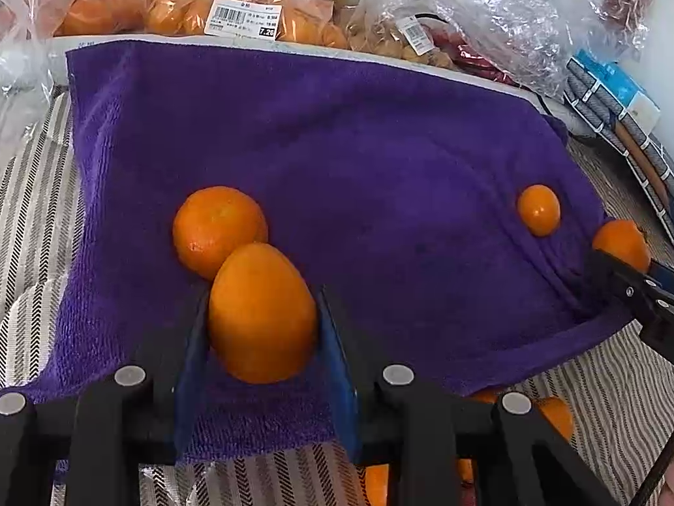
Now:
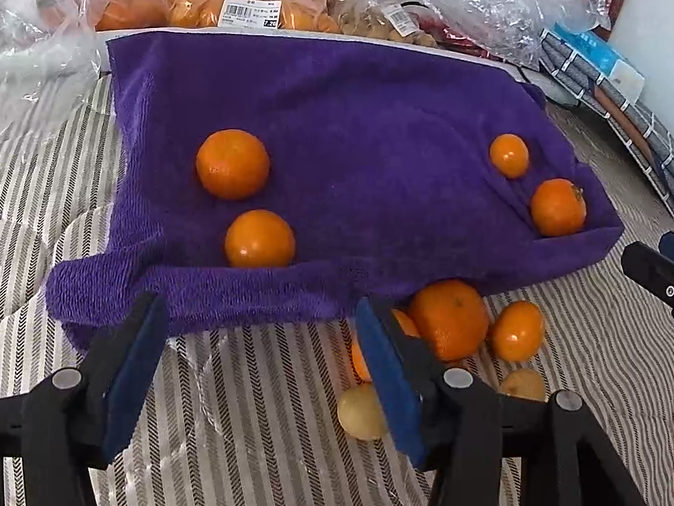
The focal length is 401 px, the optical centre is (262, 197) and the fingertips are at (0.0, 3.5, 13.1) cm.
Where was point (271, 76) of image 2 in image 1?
[266, 102]
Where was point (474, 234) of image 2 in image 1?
[500, 312]
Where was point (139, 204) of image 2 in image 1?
[98, 281]
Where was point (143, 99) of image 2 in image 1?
[106, 135]
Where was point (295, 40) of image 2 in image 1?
[298, 58]
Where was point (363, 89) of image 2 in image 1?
[375, 121]
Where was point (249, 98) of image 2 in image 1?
[239, 130]
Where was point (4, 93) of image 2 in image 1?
out of view
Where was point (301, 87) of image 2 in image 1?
[303, 116]
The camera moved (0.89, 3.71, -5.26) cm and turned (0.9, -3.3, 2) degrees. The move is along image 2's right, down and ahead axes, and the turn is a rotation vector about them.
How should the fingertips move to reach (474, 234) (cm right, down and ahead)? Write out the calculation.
In image 1: (500, 312)
Lens distortion: too large to triangulate
Depth ≈ 22.9 cm
Right of the camera ≈ 13.5 cm
Down from the camera ≈ 2.4 cm
From the fingertips = (right, down, depth) - fingertips = (13.5, 2.4, 22.9) - (0.0, 3.5, 13.1) = (13.5, -1.1, 9.8) cm
Between the fingers? no
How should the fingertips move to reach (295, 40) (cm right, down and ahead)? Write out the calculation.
In image 1: (298, 58)
Lens distortion: too large to triangulate
Depth ≈ 30.1 cm
Right of the camera ≈ 2.6 cm
Down from the camera ≈ -12.4 cm
From the fingertips = (right, down, depth) - fingertips = (2.6, -12.4, 30.1) - (0.0, 3.5, 13.1) = (2.6, -15.9, 17.0) cm
Between the fingers? no
